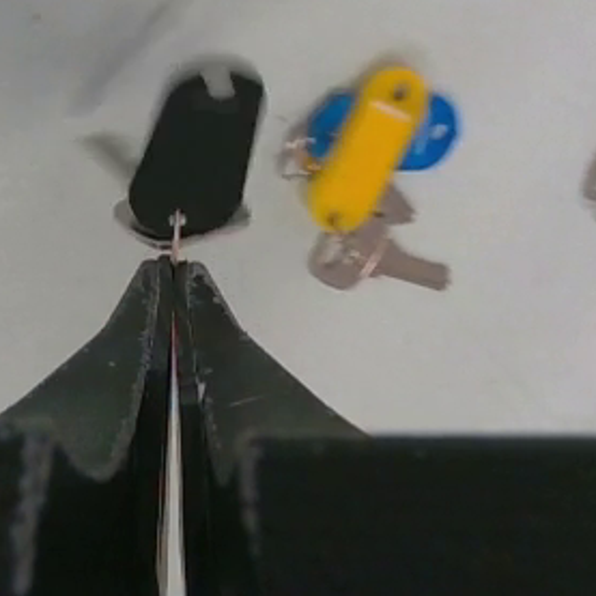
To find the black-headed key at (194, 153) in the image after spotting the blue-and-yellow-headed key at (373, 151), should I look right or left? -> left
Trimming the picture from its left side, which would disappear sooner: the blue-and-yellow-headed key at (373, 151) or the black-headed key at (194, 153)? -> the black-headed key
